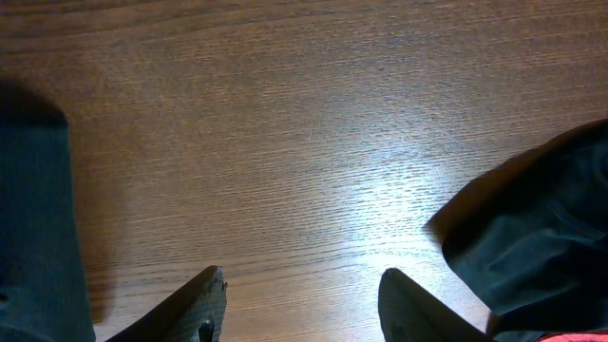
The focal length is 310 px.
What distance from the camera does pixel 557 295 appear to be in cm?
25.0

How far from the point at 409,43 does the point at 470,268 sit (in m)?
0.165

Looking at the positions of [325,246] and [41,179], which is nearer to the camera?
[41,179]

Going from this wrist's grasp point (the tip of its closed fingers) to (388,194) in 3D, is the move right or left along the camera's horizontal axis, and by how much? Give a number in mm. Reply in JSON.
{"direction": "right", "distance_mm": 56}

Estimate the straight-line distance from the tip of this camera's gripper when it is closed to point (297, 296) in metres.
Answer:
0.155

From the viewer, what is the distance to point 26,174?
15.7cm

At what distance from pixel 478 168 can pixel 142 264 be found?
0.749 ft

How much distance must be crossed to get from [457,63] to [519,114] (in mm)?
55

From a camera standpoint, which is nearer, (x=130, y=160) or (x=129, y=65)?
(x=129, y=65)

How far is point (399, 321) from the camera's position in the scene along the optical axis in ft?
0.261

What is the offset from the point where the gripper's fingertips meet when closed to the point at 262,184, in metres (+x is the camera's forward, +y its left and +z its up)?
(0.090, 0.023, 0.026)

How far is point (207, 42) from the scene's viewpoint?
0.472 ft

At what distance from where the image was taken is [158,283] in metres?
0.215

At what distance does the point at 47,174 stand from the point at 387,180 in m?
0.190

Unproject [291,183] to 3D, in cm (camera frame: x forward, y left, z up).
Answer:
(18.6, 0.6, -0.8)

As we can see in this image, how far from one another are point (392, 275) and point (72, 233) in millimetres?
188

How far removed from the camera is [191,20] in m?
0.139

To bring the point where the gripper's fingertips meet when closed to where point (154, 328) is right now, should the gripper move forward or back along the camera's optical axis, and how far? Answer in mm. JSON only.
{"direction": "back", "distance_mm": 37}

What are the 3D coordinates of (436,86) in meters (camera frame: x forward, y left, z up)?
(0.167, -0.073, 0.045)

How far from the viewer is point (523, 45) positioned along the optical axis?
16.0 centimetres

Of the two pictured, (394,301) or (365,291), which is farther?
(365,291)

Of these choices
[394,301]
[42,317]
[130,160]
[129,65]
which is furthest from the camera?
[42,317]

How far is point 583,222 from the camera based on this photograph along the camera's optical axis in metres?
0.198

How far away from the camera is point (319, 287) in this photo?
23.4 centimetres

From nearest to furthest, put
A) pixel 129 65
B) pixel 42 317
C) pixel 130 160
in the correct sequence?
1. pixel 129 65
2. pixel 130 160
3. pixel 42 317

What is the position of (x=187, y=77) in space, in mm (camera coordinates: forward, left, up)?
(151, 56, 45)

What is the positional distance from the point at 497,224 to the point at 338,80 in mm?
139
